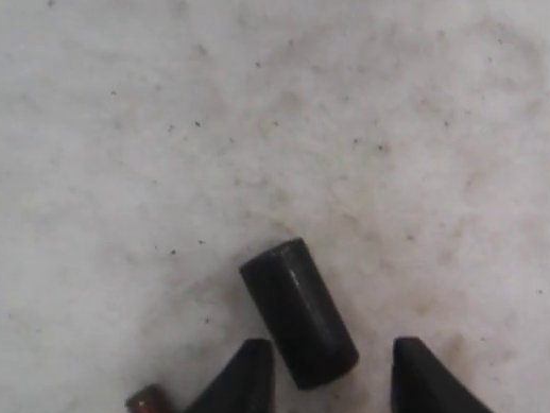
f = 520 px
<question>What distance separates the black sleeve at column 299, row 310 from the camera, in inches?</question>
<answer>4.8 inches</answer>
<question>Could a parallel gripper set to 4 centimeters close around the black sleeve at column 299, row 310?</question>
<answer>yes</answer>
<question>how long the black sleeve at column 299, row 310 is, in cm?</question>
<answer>3.5 centimeters</answer>
